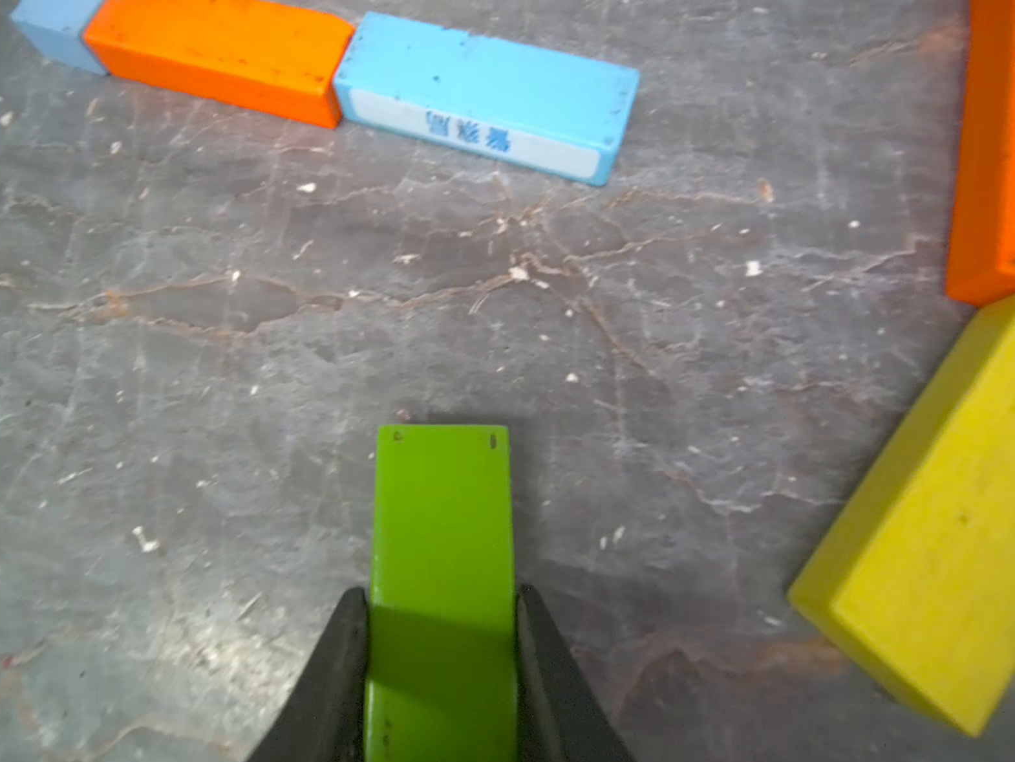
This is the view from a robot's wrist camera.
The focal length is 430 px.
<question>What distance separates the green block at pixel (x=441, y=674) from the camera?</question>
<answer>I'd say 3.3 inches.</answer>
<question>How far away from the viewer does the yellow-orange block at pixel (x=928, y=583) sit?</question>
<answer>The depth is 3.4 inches.</answer>
